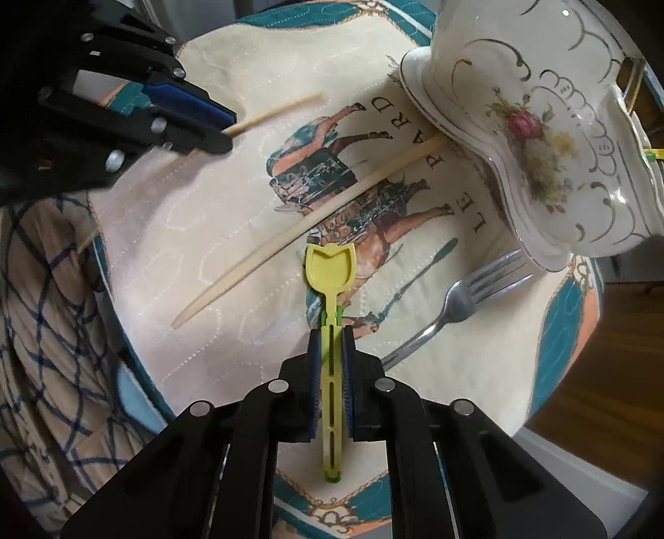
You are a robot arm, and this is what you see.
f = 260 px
Work out how far pixel 491,169 is from the camera's viewpoint.
=> 5.7 inches
Work out how far pixel 343,128 is from the camera's viewpoint.
=> 5.2 inches
Work out how far pixel 126,348 is from the camera's viewpoint.
=> 4.4 inches
Work out how far pixel 228,348 is from the camera's viewpoint.
=> 4.7 inches
